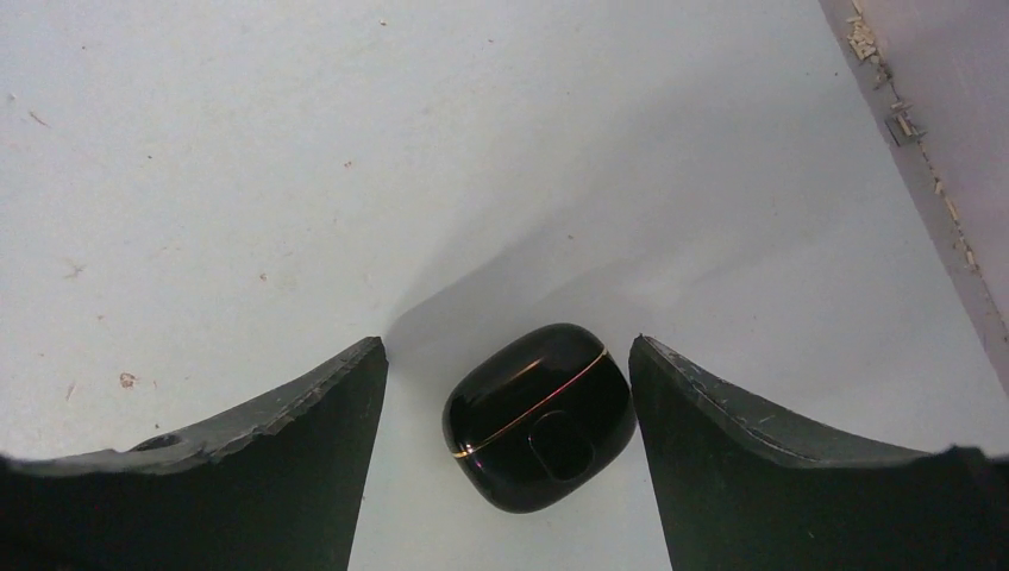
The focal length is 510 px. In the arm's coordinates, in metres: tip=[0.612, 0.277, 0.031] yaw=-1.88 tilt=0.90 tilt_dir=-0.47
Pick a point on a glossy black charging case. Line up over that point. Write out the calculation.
Glossy black charging case: pixel (537, 419)
Going straight down, the gripper lands at: (507, 346)
Error right in the image ≈ 0.005 m
Error up in the image ≈ -0.016 m
Image right, in the arm's axes = (cos(yaw), sin(yaw)) = (cos(-1.88), sin(-1.88)) = (-0.304, -0.953)
Image up, in the arm's axes = (-sin(yaw), cos(yaw)) = (0.953, -0.304)
Move = error right · image right + error up · image up = 0.005 · (-0.304, -0.953) + (-0.016) · (0.953, -0.304) = (-0.017, 0.000) m
Goal = tip + move = (0.612, 0.277) + (-0.017, 0.000) = (0.595, 0.277) m
Distance to move = √((-0.017)² + 0.000²) = 0.017 m
Lined up to begin with (within 0.02 m)? 0.017 < 0.02, so yes
